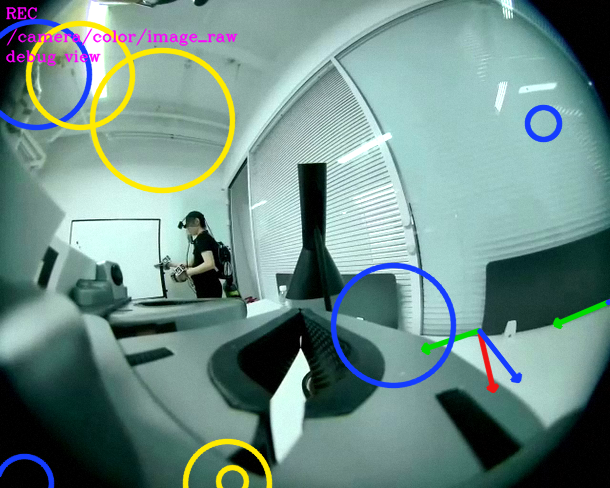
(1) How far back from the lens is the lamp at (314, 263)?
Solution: roughly 0.259 metres
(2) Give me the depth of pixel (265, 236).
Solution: roughly 1.183 metres
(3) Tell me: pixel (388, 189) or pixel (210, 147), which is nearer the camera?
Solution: pixel (388, 189)
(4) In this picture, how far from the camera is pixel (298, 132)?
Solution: roughly 0.839 metres
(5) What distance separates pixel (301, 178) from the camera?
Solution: roughly 0.208 metres
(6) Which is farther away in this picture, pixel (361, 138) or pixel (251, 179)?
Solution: pixel (251, 179)
